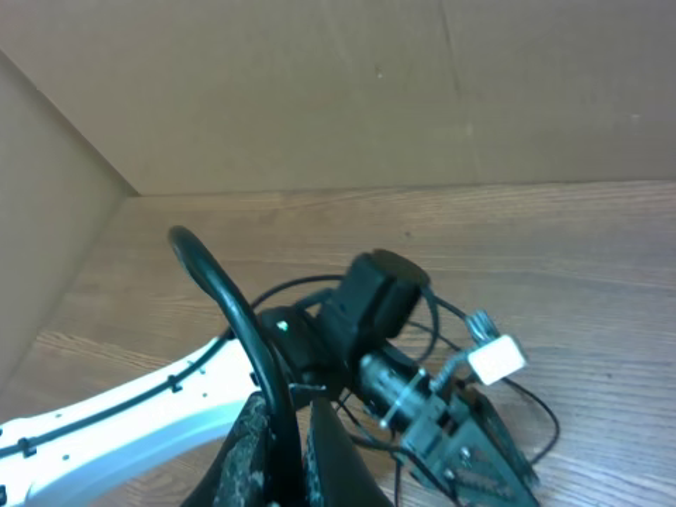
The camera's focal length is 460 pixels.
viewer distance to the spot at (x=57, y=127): 961 mm
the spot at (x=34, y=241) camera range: 937 mm
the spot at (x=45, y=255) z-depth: 962 mm
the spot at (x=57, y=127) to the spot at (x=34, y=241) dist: 258 mm
